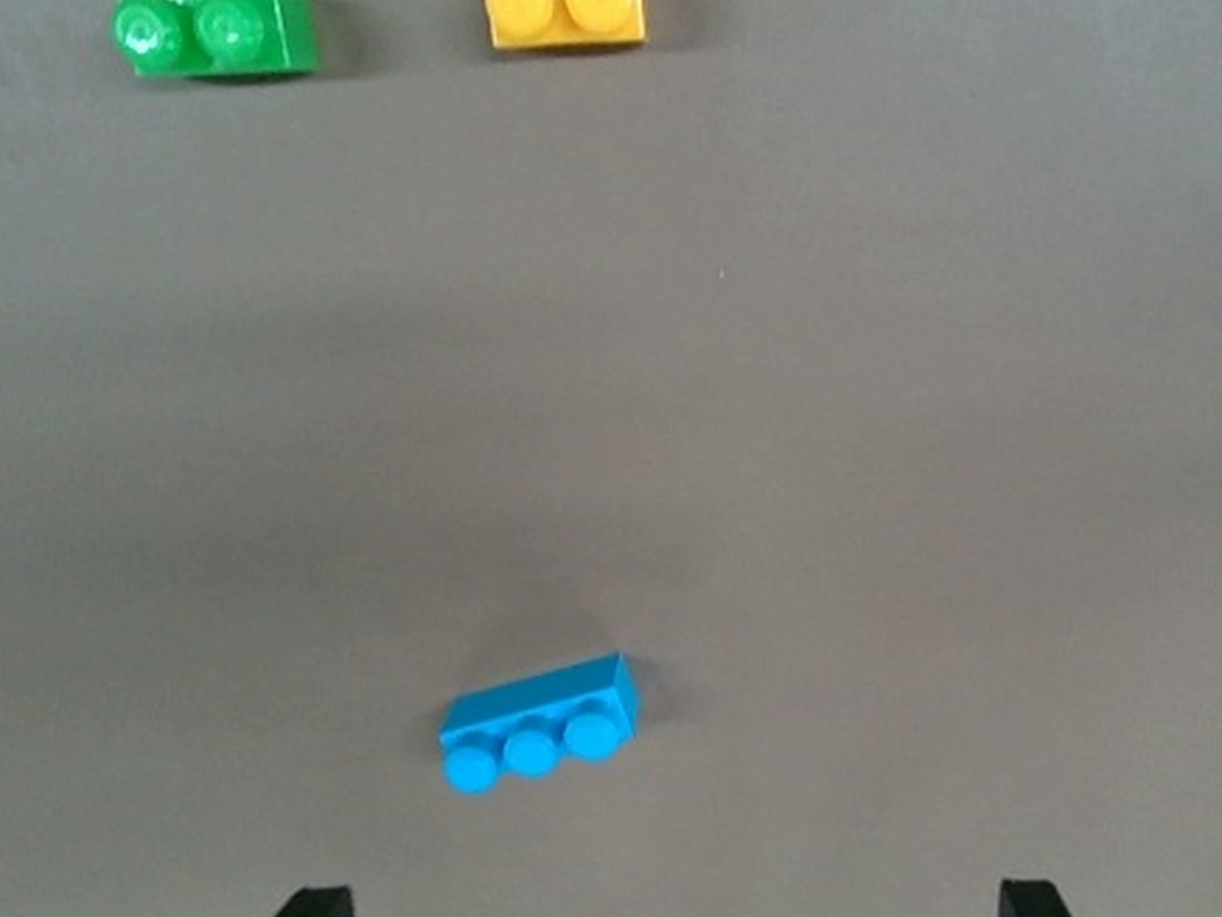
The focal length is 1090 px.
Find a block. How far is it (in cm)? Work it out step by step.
Location: (578, 710)
Endpoints: (444, 752), (636, 699)
Span in pixels = √((636 − 444)² + (752 − 699)²) = 199 px
True span ≈ 10.1 cm
Distance = focal length × true span / span in pixels = 1090 × 10.1 / 199 = 55.3 cm
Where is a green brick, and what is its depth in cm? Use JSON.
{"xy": [177, 32], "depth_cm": 42.7}
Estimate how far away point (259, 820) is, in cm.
61.7
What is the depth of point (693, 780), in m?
0.619
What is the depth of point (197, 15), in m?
0.428
